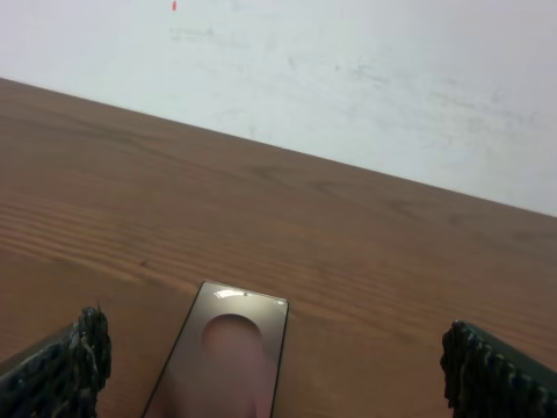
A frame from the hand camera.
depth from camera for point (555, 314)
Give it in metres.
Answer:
0.408 metres
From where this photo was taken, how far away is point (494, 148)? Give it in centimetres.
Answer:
58.8 centimetres
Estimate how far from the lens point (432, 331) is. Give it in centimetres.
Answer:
34.4 centimetres
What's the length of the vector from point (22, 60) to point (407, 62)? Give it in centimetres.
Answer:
57.2 centimetres
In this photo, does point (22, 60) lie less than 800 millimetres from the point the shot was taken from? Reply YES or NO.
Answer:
YES
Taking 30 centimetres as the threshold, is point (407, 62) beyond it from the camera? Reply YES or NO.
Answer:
YES
